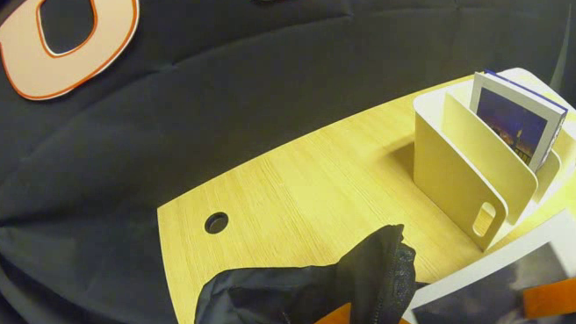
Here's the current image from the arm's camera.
Between the spot at pixel (157, 232) and the spot at pixel (187, 78), which is nearer the lens?
1: the spot at pixel (187, 78)
2: the spot at pixel (157, 232)
=> 1: the spot at pixel (187, 78)
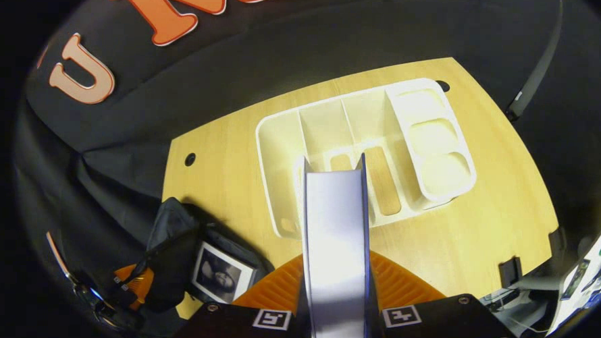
Between the spot at pixel (285, 23) and the spot at pixel (163, 166), which is nearer the lens?
1: the spot at pixel (163, 166)
2: the spot at pixel (285, 23)
=> 2: the spot at pixel (285, 23)
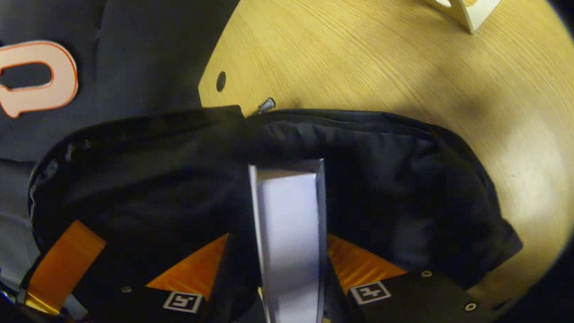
Between the spot at pixel (339, 278) and the spot at pixel (216, 68), which is nearer the lens?
1: the spot at pixel (339, 278)
2: the spot at pixel (216, 68)
=> 1: the spot at pixel (339, 278)
